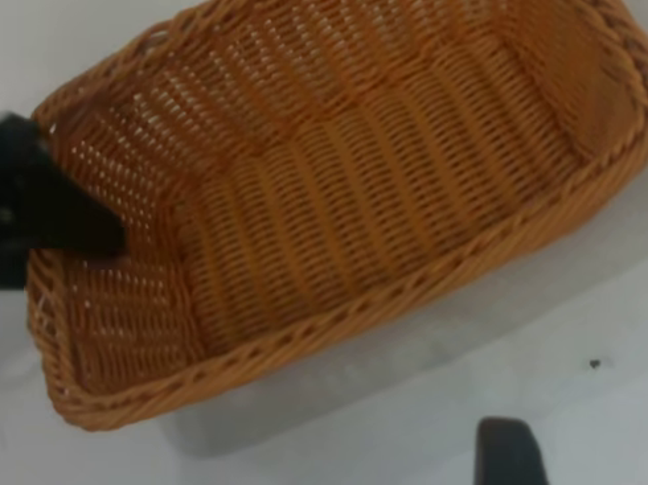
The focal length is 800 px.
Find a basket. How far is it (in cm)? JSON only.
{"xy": [363, 176], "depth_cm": 42.5}
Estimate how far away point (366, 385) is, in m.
0.400
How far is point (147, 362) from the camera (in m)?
0.384
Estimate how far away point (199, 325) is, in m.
0.426
